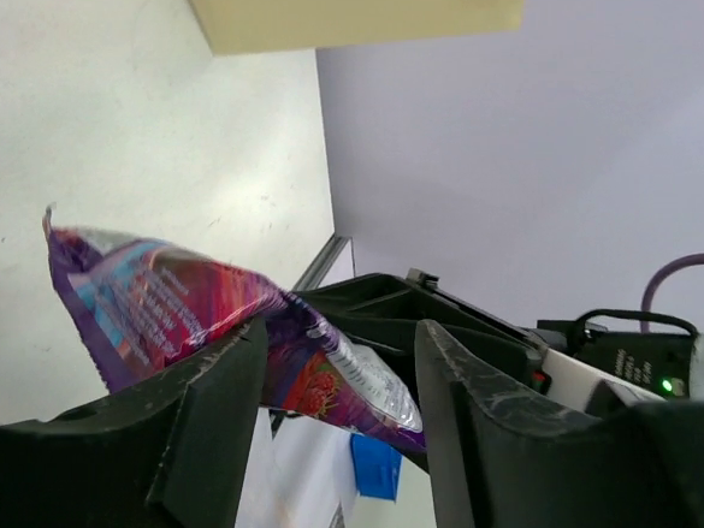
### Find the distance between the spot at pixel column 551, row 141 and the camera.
roughly 70.2 cm

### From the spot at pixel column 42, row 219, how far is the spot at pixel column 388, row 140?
roughly 58.6 cm

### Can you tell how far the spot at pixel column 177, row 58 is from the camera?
roughly 39.0 cm

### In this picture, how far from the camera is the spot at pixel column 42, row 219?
roughly 27.3 cm

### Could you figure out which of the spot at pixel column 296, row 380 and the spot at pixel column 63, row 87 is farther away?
the spot at pixel column 63, row 87

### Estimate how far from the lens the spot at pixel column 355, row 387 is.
roughly 18.1 cm

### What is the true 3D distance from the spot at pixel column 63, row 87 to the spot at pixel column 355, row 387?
roughly 25.8 cm

